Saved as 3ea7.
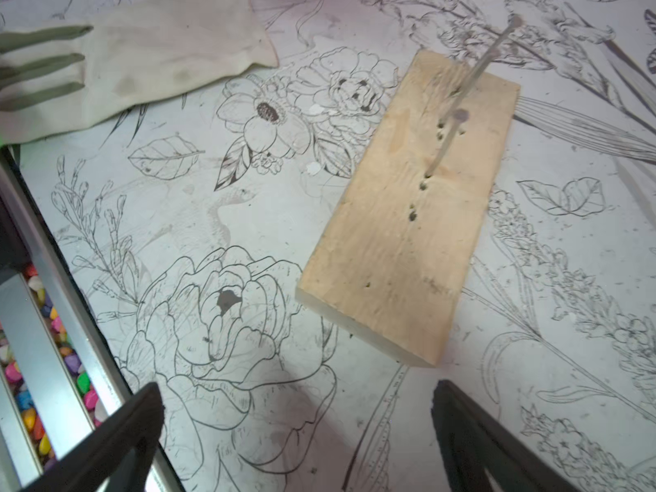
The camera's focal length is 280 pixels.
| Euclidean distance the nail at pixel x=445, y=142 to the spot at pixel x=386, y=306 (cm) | 11.1 |
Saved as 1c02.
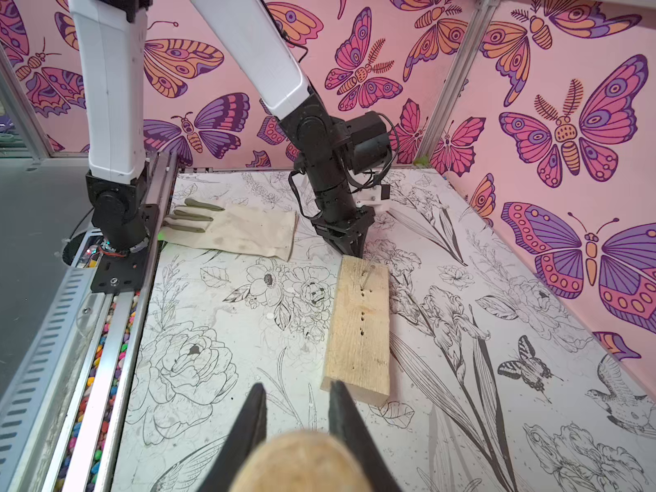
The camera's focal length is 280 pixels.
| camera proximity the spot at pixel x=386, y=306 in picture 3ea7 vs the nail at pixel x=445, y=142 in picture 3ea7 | spot at pixel x=386, y=306 in picture 3ea7 |
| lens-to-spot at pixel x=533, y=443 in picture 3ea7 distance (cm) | 17.3 |
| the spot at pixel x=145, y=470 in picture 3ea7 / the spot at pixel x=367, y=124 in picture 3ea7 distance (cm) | 24.6 |
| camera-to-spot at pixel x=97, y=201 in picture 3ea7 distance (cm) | 18.9 |
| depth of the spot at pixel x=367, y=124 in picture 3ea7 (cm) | 24.3 |
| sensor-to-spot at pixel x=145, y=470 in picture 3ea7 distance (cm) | 8.1 |
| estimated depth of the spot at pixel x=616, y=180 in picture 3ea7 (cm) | 24.8 |
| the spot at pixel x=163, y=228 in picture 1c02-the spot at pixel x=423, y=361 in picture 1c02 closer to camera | spot at pixel x=423, y=361 in picture 1c02 |
